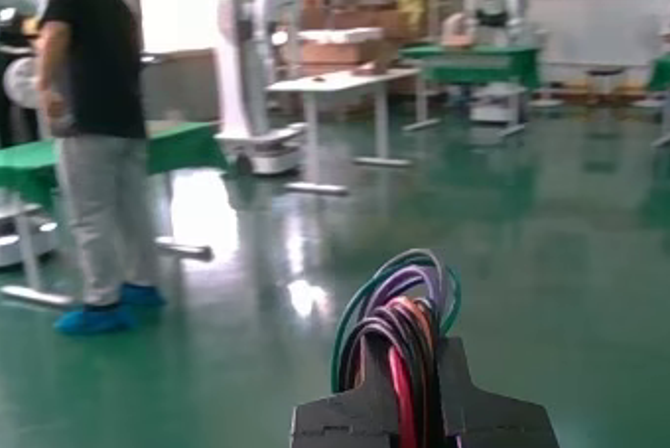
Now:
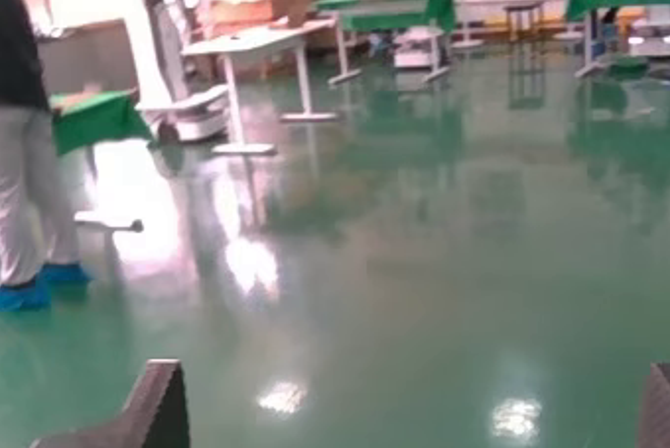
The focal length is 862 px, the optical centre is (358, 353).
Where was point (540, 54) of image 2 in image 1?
[619, 120]
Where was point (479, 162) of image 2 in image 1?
[547, 222]
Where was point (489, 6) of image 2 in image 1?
[571, 69]
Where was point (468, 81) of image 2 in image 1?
[542, 140]
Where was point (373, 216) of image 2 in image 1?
[438, 266]
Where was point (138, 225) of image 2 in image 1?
[207, 253]
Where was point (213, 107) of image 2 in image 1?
[290, 144]
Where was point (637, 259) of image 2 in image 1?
out of view
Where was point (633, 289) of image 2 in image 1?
out of view
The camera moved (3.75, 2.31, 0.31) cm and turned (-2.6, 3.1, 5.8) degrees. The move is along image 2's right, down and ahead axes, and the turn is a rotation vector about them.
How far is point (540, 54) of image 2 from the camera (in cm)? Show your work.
Same point in image 1: (619, 120)
Lens distortion: small
With the camera's turn undone = (619, 120) rotated by (2.6, -3.1, -5.8) degrees = (546, 58)
Shift in x = 546 - 540 = 6 px, too small to triangulate
Depth by eye ~ 788.8 cm
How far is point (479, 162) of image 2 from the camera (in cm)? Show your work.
Same point in image 1: (547, 222)
Lens distortion: small
With the camera's turn undone = (547, 222) rotated by (2.6, -3.1, -5.8) degrees = (484, 167)
Shift in x = 484 - 479 = 5 px, too small to triangulate
Depth by eye ~ 503.0 cm
